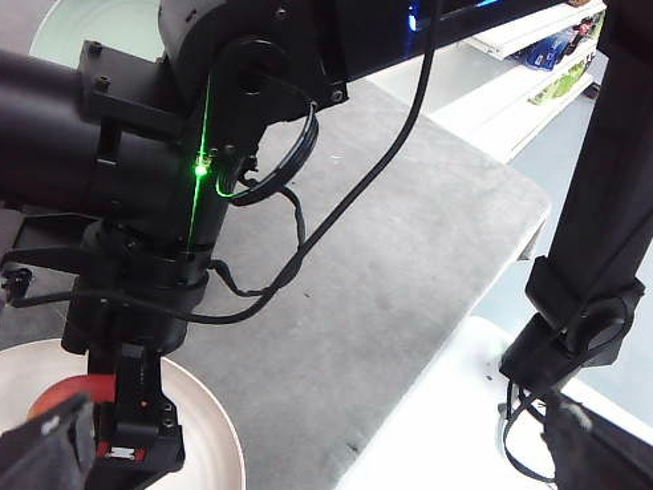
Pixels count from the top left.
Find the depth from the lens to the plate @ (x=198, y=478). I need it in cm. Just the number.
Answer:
39.1
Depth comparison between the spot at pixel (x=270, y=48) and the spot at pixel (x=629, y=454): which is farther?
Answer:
spot at pixel (x=270, y=48)
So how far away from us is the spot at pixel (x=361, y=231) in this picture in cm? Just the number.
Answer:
68.1
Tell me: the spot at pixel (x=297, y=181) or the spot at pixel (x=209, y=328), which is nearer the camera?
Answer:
spot at pixel (x=209, y=328)
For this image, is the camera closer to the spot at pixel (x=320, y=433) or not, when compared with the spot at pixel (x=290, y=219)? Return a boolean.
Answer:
True
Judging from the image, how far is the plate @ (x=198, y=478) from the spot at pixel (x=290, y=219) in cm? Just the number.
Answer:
32.2
